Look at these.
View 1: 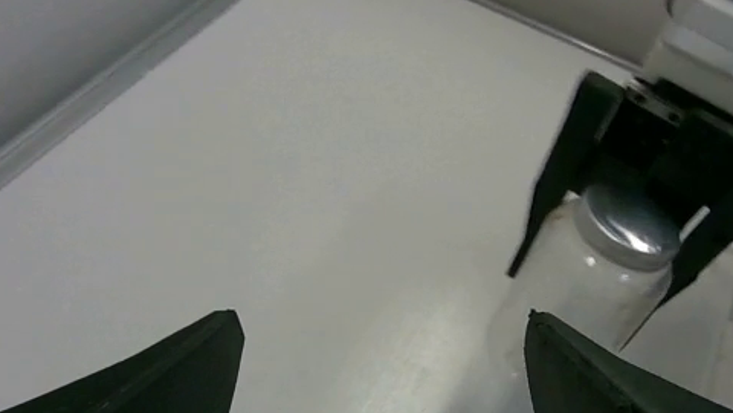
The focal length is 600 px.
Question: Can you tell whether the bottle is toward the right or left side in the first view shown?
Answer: right

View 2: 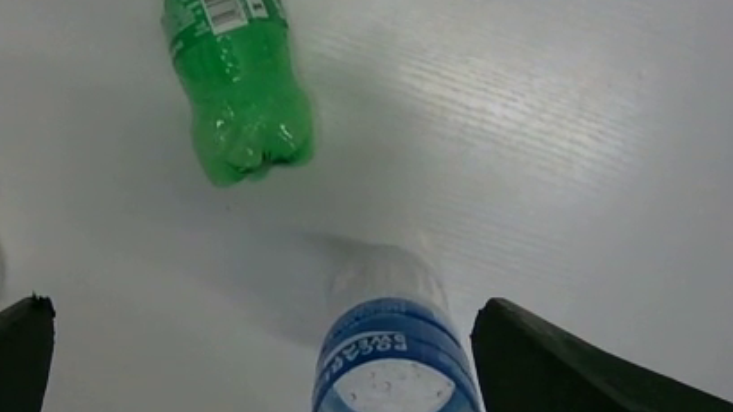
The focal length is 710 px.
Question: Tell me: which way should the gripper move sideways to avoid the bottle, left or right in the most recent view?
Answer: right

